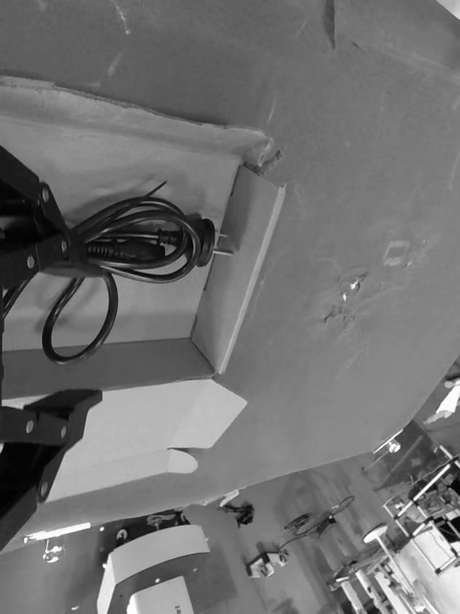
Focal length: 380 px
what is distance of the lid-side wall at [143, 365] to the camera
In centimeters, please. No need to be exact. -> 33 cm
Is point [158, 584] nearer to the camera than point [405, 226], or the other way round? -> point [405, 226]
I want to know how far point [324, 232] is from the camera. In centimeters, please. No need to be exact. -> 37 cm
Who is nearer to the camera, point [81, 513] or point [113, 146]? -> point [113, 146]
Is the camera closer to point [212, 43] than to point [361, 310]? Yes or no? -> yes
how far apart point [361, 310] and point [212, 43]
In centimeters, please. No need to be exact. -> 34 cm
